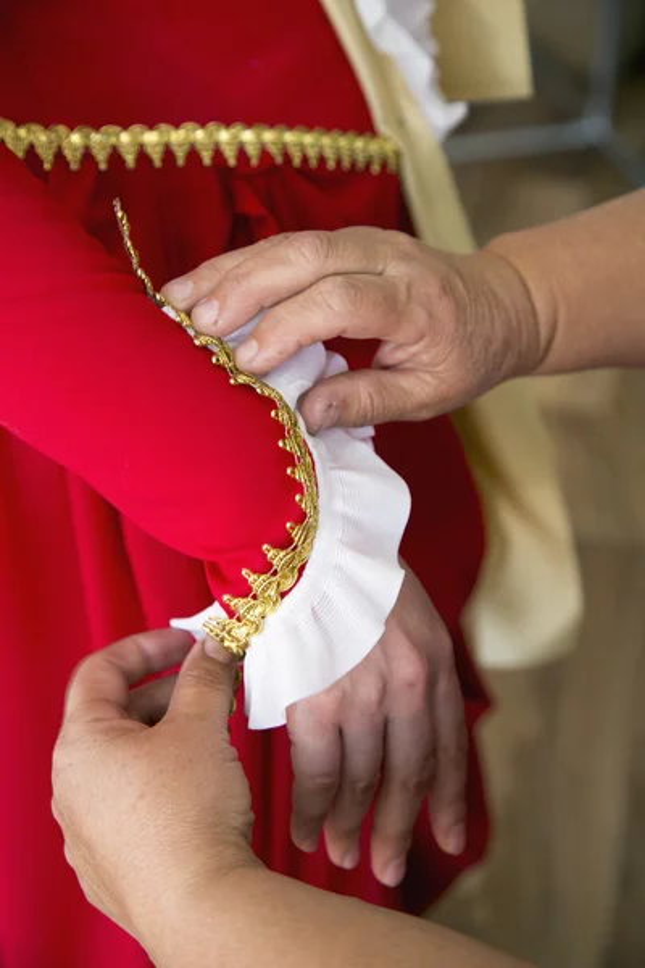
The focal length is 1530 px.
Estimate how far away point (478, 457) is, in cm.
82.1
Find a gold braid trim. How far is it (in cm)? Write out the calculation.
Pixel: (302, 471)
Endpoints: (118, 204), (279, 604)
Size in pixels = √((279 − 118)² + (604 − 204)²) = 431 px
Real size ≈ 18.0 cm
Depth = focal length × real size ÷ size in pixels = 1530 × 18.0 ÷ 431 = 63.9 cm
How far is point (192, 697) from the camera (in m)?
0.62
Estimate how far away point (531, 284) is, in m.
0.74
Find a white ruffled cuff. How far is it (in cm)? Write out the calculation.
Pixel: (332, 565)
Endpoints: (281, 723), (345, 365)
Size in pixels = √((345 − 281)² + (723 − 365)²) = 364 px
Real size ≈ 15.5 cm
Depth = focal length × real size ÷ size in pixels = 1530 × 15.5 ÷ 364 = 65.2 cm
